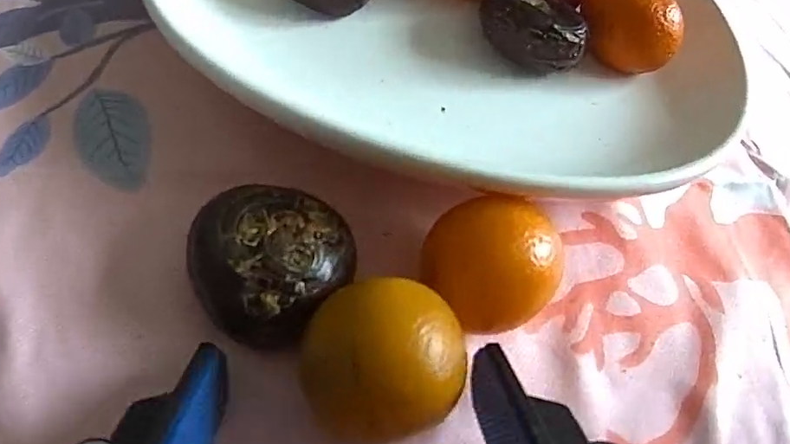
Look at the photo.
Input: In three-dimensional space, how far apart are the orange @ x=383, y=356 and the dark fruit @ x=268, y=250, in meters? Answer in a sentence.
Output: distance from the orange @ x=383, y=356 to the dark fruit @ x=268, y=250 is roughly 0.036 meters
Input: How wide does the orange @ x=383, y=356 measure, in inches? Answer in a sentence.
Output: The real-world width of the orange @ x=383, y=356 is close to 1.4 inches.
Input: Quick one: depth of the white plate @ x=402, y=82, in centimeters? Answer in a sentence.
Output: The range from the camera to the white plate @ x=402, y=82 is 17.3 centimeters.
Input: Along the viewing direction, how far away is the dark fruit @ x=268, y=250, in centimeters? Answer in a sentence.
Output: The estimated depth of the dark fruit @ x=268, y=250 from the camera is 11.9 centimeters.
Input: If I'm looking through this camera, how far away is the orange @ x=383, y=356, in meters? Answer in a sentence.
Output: The orange @ x=383, y=356 lies at roughly 0.100 meters from the camera.
